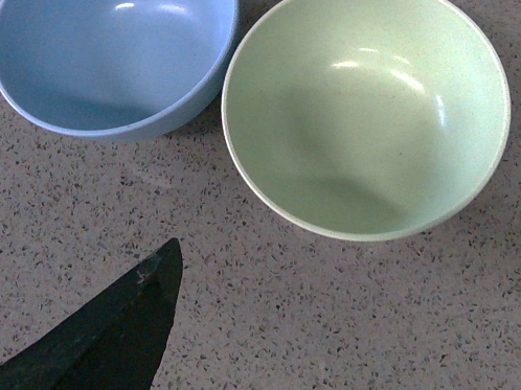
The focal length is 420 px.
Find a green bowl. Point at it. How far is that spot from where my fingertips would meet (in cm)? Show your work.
Where the fingertips would meet: at (341, 250), depth ~ 10.0 cm
Green bowl: at (367, 101), depth ~ 25.0 cm
Forward = object depth - fingertip depth = 25.0 - 10.0 = 15.0 cm
Right of the fingertips ~ 2.7 cm
Down from the fingertips ~ -5.5 cm
Total distance = sqrt(forward**2 + right**2 + down**2) = sqrt(15.0**2 + 2.7**2 + (-5.5)**2) = 16.2 cm
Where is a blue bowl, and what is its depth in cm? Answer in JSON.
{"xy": [114, 30], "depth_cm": 27.0}
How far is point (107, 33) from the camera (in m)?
0.268
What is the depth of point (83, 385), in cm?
6.3
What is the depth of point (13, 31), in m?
0.228
